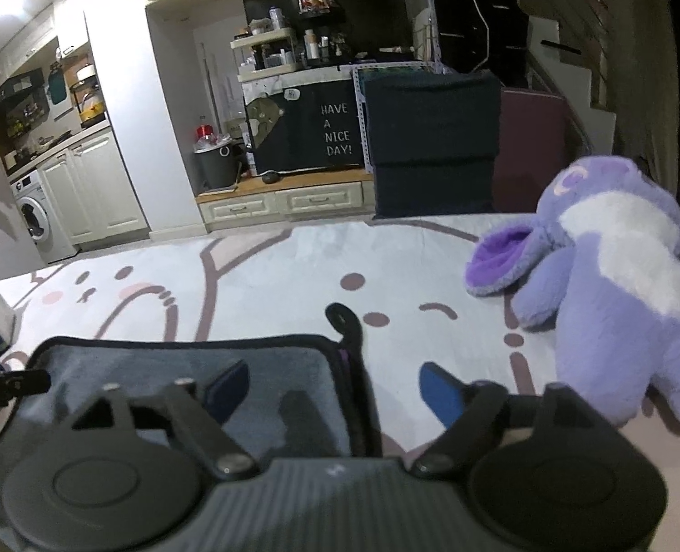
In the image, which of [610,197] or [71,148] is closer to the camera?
[610,197]

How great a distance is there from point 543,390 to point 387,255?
0.554 ft

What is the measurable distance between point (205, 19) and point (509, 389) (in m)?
2.42

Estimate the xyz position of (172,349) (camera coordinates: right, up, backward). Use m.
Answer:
(-0.121, -0.052, -0.220)

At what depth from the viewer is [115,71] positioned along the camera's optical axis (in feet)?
4.44

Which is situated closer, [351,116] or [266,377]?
[266,377]

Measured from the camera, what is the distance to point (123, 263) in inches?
13.67

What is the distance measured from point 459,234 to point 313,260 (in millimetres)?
137

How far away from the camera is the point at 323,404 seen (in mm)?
171

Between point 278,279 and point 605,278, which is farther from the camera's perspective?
point 278,279

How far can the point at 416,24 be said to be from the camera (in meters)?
1.49

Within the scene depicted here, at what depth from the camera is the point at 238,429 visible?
0.537 ft

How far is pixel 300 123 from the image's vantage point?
1702 millimetres

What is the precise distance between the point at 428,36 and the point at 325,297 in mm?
1726

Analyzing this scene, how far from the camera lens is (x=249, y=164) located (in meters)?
1.96

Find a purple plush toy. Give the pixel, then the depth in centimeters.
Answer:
[608,270], 15.0 centimeters

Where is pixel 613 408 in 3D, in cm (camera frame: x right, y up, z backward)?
(13.5, -6.3, -11.6)

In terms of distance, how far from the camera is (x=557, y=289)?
0.589 feet
